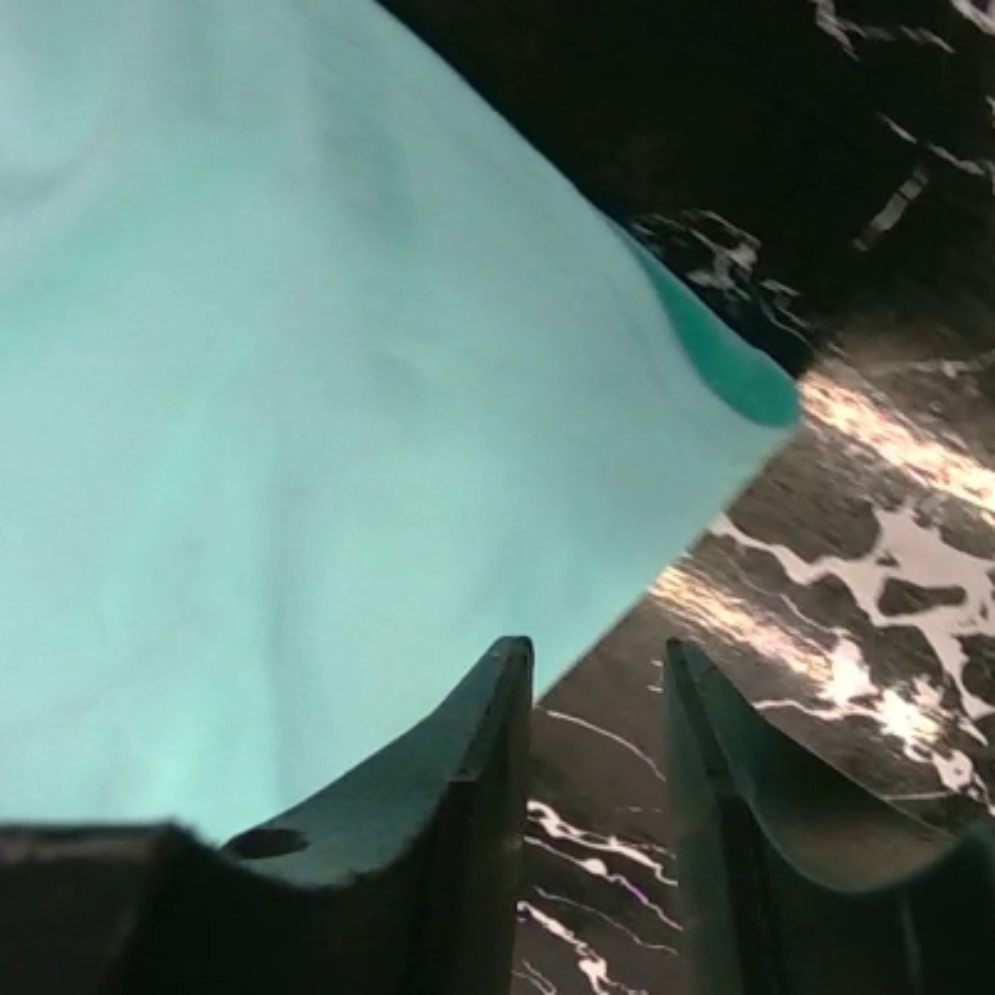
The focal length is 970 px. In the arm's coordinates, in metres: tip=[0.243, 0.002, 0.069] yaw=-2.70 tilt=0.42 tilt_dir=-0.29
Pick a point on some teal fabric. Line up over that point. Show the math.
Teal fabric: pixel (241, 389)
Where the gripper would land: (691, 475)
Error right in the image ≈ -0.102 m
Error up in the image ≈ 0.006 m
Image right, in the arm's axes = (cos(yaw), sin(yaw)) = (cos(-2.70), sin(-2.70)) = (-0.904, -0.427)
Image up, in the arm's axes = (-sin(yaw), cos(yaw)) = (0.427, -0.904)
Move = error right × image right + error up × image up = -0.102 × (-0.904, -0.427) + 0.006 × (0.427, -0.904) = (0.095, 0.038) m
Target = tip + move = (0.243, 0.002) + (0.095, 0.038) = (0.338, 0.040) m
Length of the move = √(0.095² + 0.038²) = 0.102 m
Lined up before moving (within 0.02 m)? 0.102 ≥ 0.02, so no
